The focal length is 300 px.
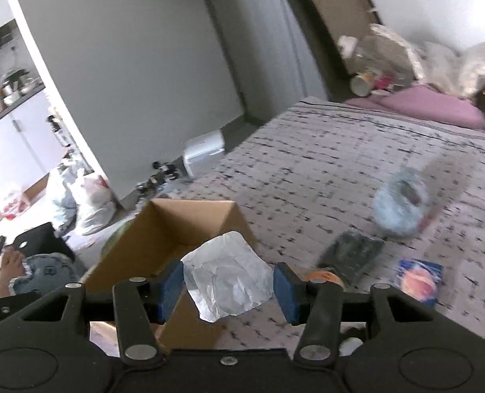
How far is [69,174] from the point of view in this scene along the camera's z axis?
1369 mm

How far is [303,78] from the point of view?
50.53 inches

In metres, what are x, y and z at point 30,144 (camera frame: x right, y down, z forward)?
(-1.700, -0.418, 1.926)

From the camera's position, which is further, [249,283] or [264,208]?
[264,208]

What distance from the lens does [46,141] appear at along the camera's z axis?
200.8cm

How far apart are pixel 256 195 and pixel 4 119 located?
7.572 feet

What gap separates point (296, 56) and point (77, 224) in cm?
136.2

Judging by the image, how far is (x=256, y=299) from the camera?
4.96 inches

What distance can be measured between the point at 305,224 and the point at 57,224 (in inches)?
58.59

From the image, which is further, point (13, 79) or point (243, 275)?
point (13, 79)

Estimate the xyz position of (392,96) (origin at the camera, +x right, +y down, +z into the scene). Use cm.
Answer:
(35.9, -23.9, 61.7)

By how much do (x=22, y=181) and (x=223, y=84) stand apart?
5.952ft

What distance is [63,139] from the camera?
138.4cm

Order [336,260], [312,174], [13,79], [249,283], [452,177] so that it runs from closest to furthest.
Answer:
1. [249,283]
2. [336,260]
3. [452,177]
4. [312,174]
5. [13,79]

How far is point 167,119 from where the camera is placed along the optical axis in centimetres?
144.7

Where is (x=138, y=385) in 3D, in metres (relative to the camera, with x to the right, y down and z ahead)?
(-0.019, 0.036, 0.045)

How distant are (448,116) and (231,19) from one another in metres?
1.226

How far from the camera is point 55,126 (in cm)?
135.2

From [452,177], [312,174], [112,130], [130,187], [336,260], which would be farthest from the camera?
[130,187]

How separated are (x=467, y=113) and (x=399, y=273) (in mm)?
451

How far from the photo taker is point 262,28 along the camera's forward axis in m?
1.249

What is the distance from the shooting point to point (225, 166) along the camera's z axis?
58.3 centimetres

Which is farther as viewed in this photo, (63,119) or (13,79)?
(13,79)
